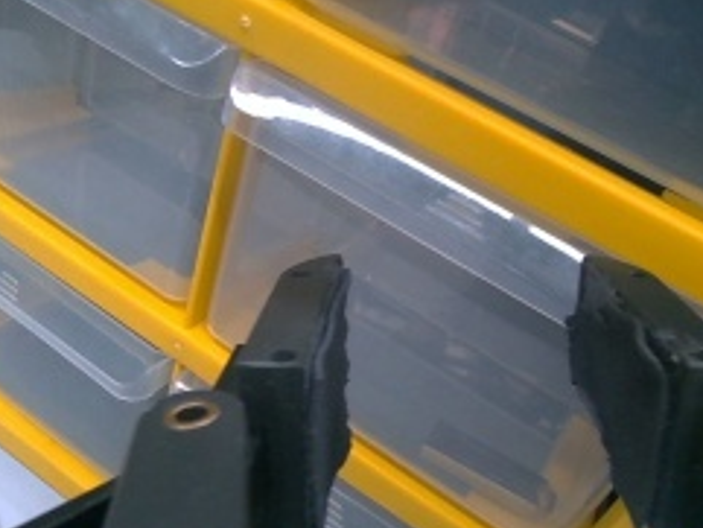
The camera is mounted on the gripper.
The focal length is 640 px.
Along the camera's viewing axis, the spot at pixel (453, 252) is 5.0 inches out.
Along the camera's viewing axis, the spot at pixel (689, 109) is 4.1 inches out.
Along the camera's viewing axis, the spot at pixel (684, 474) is 2.8 inches out.
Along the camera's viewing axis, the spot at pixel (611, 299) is 3.3 inches out.
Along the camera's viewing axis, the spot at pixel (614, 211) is 4.3 inches out.
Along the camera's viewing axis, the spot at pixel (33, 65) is 7.1 inches out.
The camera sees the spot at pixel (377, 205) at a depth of 5.1 inches.
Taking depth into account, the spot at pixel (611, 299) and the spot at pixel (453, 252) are 1.8 inches apart.
